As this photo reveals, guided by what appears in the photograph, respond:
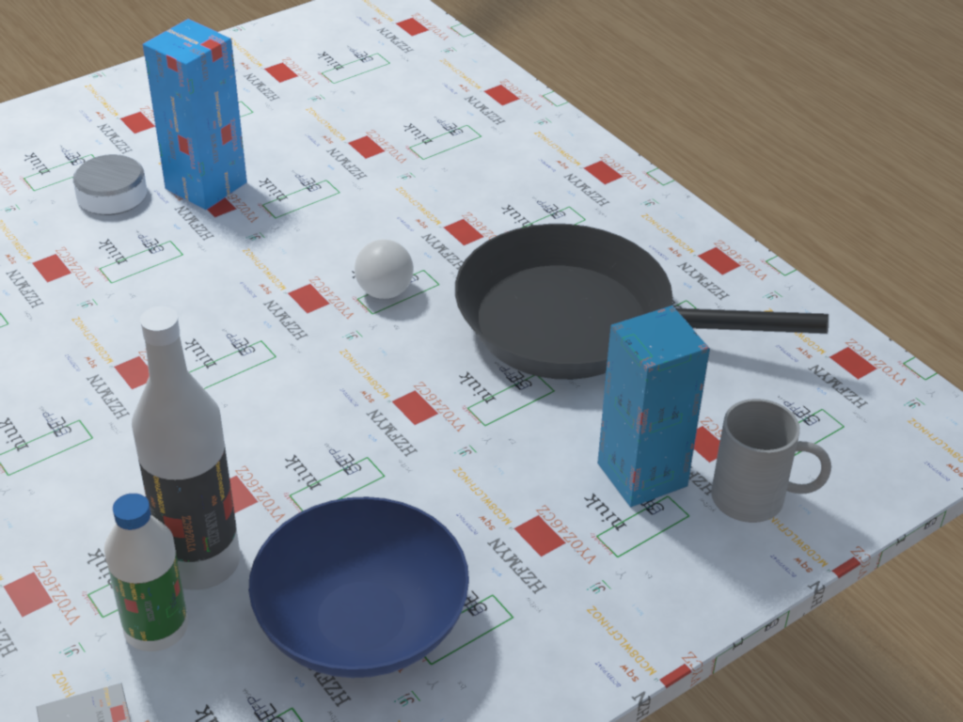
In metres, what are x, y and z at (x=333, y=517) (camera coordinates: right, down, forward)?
(-0.139, 0.147, 1.411)

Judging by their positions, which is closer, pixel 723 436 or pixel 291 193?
pixel 723 436

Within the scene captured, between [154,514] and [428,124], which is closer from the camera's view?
[154,514]

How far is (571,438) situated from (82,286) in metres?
0.594

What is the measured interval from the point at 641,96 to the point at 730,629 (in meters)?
2.404

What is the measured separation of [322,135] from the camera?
1945mm

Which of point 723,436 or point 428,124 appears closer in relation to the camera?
point 723,436

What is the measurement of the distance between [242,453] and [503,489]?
26.8 centimetres

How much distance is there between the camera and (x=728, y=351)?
165.3cm

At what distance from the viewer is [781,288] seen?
173.4 centimetres

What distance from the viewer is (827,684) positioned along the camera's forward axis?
237.1cm

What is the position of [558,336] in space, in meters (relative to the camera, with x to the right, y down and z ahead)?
(0.084, -0.027, 1.660)

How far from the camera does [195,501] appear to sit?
1.319m

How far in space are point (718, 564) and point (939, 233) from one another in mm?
2007

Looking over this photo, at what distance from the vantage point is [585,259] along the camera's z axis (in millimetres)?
1745

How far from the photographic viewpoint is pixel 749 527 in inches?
57.67

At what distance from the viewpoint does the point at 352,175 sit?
1882 millimetres
